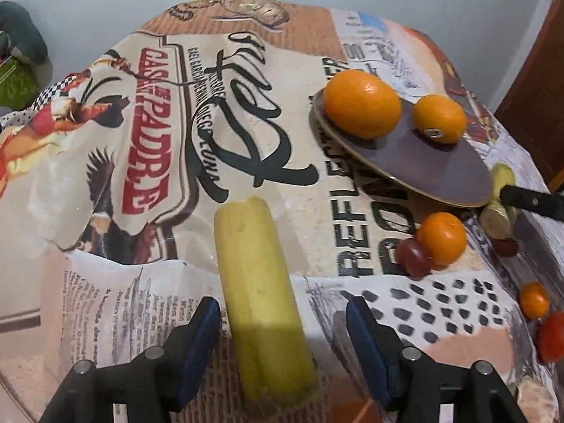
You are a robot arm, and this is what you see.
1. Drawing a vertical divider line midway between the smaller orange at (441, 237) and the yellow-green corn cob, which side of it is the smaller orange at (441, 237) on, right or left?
right
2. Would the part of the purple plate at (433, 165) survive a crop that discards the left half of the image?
yes
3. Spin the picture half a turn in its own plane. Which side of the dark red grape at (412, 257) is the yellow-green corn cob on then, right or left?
right
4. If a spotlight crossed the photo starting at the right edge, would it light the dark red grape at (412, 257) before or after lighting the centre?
before
